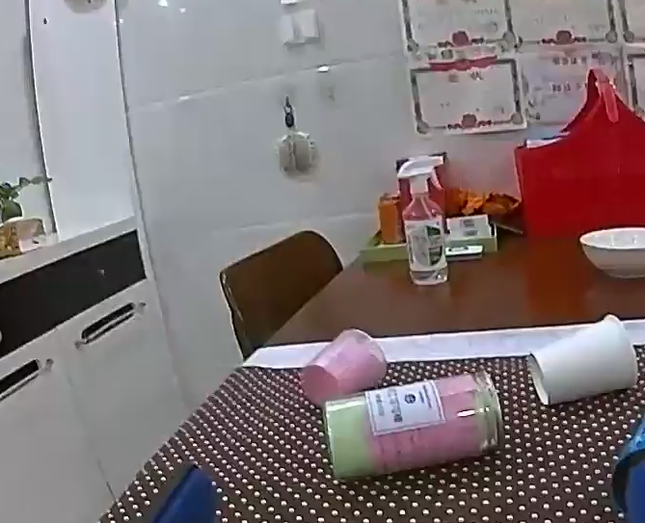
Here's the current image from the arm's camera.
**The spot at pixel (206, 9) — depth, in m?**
1.542 meters

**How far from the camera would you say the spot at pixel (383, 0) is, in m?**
1.409 meters

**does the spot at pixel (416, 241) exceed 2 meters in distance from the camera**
no

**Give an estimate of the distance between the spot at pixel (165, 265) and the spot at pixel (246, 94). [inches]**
22.1 inches

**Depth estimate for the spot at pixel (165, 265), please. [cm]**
175.6 centimeters

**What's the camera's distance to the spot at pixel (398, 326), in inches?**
32.2 inches

